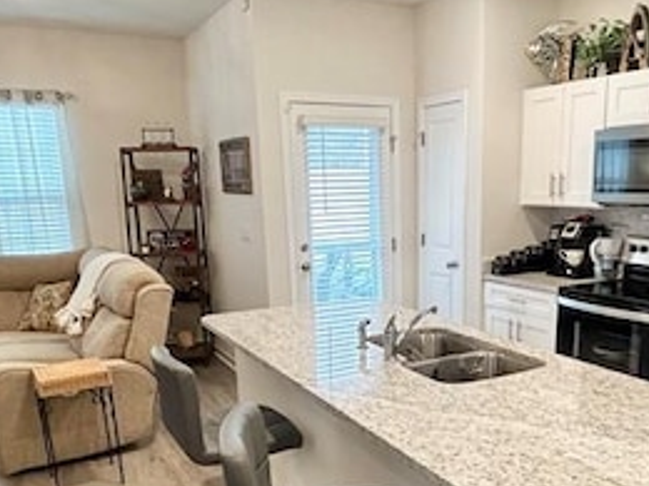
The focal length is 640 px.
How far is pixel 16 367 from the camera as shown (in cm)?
348

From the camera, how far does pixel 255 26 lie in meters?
4.32

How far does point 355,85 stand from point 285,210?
1.00 m

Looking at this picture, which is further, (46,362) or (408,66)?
(408,66)

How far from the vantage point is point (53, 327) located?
480 cm

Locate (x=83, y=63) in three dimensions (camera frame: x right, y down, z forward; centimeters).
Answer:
(-191, -139, 570)

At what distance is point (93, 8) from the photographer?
16.2 feet

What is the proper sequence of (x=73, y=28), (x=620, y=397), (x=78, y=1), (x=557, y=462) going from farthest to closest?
(x=73, y=28) → (x=78, y=1) → (x=620, y=397) → (x=557, y=462)

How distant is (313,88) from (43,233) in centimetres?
271

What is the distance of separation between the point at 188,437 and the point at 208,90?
3.69 metres

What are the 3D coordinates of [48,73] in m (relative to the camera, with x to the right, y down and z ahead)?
(-2.14, -1.28, 5.59)

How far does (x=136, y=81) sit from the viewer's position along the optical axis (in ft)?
19.2

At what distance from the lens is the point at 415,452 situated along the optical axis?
1357 mm

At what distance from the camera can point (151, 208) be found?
5886mm

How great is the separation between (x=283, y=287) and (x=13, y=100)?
2704mm

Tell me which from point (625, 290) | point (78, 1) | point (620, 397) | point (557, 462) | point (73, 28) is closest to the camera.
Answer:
point (557, 462)

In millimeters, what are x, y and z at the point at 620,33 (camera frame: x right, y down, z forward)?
(1687, -1147, 3621)

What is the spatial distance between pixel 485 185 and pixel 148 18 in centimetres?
288

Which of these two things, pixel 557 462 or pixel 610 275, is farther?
pixel 610 275

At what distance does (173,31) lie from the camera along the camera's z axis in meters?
5.65

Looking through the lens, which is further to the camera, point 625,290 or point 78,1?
point 78,1

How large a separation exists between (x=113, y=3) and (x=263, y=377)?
126 inches

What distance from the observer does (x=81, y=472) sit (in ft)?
11.5
